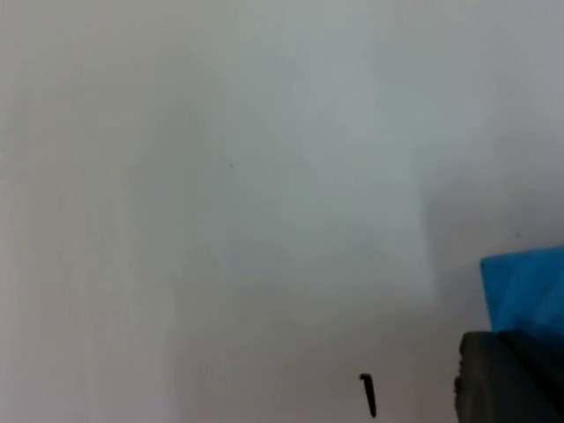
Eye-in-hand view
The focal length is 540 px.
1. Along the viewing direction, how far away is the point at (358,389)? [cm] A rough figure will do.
Around 14 cm.
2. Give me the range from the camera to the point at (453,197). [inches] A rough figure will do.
Around 6 in.
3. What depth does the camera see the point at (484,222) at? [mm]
Around 152 mm.
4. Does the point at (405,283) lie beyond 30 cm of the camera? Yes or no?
No.
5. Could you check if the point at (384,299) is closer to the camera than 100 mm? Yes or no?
No.
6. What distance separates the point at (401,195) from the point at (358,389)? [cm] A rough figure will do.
Around 5 cm.
